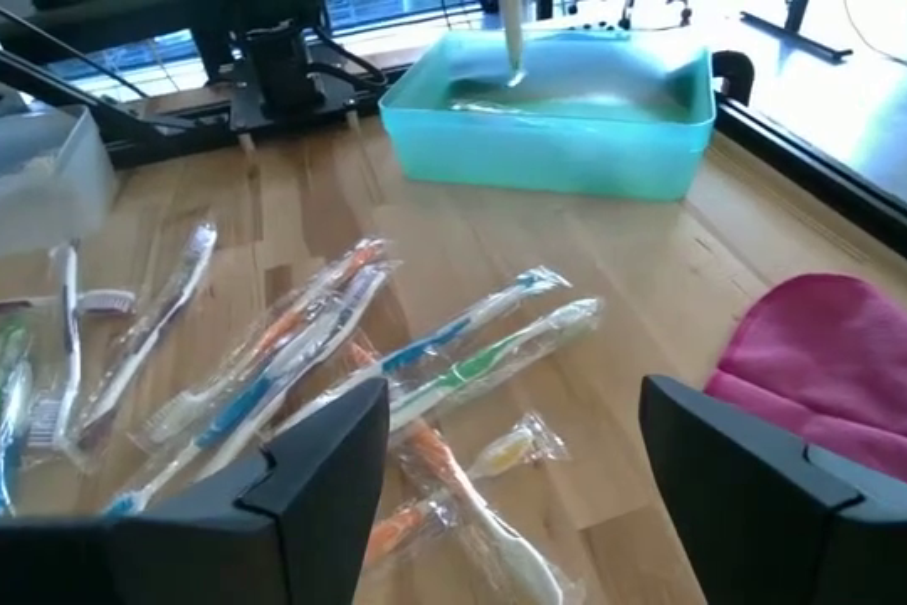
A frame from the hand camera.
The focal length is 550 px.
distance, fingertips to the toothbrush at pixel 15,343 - 39.0cm.
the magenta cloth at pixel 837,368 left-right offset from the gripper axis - 18.1cm right.
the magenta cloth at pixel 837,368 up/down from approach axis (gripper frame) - 7.8cm down.
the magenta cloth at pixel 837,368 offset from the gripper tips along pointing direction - 15.9cm.
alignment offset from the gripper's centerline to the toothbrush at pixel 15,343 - 30.8cm left / 9.3cm down.
